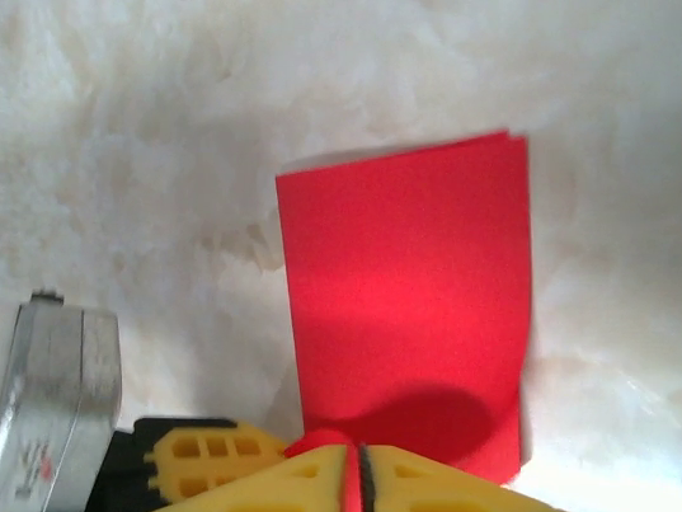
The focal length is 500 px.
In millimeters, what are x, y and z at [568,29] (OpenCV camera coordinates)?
(58, -57, 126)

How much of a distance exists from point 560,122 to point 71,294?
0.345 meters

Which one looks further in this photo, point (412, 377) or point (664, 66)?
point (412, 377)

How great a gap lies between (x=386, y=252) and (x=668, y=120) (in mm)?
84

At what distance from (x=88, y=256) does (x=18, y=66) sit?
0.556 feet

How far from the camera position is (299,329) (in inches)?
7.75

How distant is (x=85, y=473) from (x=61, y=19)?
12.17 inches

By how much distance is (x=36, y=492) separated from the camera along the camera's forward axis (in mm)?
122

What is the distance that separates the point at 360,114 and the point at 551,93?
6.5cm

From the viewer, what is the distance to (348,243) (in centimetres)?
17.4

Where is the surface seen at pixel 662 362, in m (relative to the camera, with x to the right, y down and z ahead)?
(0.078, 0.026, 0.117)

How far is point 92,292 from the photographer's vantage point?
1.094 ft

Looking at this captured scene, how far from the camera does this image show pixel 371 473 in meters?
0.075

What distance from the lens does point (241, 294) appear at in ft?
0.740

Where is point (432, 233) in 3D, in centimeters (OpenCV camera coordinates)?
(2.8, -0.7, 15.2)

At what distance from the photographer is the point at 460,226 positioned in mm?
146

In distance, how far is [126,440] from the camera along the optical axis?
175mm

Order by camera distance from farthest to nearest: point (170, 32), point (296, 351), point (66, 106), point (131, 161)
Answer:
point (66, 106)
point (131, 161)
point (170, 32)
point (296, 351)

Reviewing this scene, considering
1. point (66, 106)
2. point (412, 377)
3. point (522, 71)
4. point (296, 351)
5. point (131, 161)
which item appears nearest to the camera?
point (522, 71)

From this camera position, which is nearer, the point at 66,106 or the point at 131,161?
the point at 131,161

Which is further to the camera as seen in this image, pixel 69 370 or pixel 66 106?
pixel 66 106

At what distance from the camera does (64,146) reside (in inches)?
13.50

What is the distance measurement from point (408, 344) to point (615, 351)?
6.2 cm
